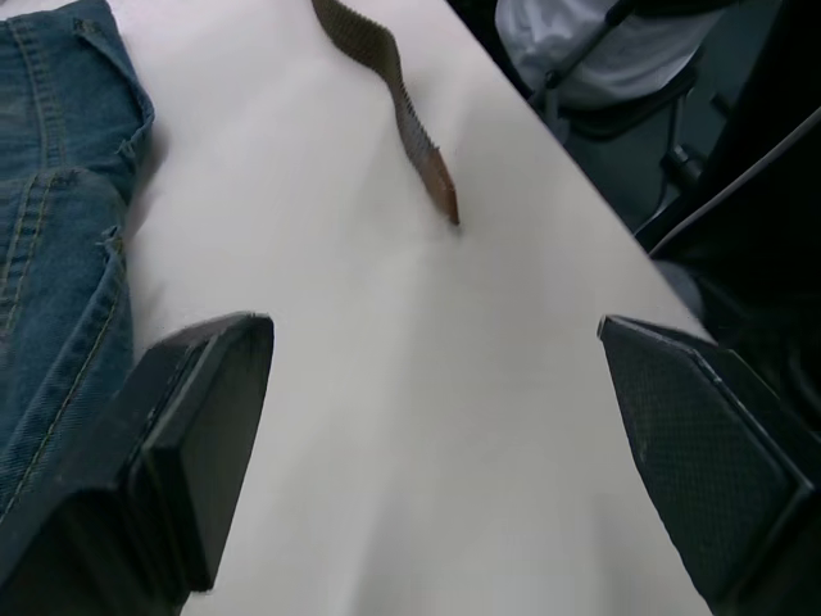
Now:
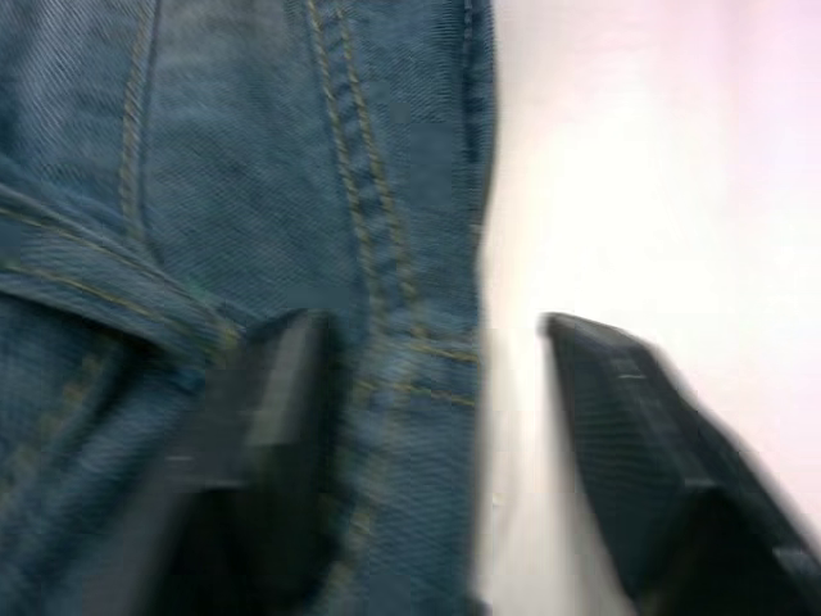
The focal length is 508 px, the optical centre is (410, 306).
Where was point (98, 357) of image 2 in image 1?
out of view
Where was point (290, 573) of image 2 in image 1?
on the gripper
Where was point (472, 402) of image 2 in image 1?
out of view
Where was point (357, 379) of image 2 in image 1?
out of view
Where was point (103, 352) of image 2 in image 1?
out of view
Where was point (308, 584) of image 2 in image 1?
on the gripper
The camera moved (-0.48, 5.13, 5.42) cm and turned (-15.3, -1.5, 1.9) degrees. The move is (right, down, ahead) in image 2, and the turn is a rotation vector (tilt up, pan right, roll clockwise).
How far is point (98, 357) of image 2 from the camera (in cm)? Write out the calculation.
In image 1: out of view, so can't triangulate
Depth by eye ≈ 8.1 cm
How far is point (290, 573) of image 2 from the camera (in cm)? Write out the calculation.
In image 1: it moves with the camera, so can't triangulate
Depth by eye ≈ 6.3 cm
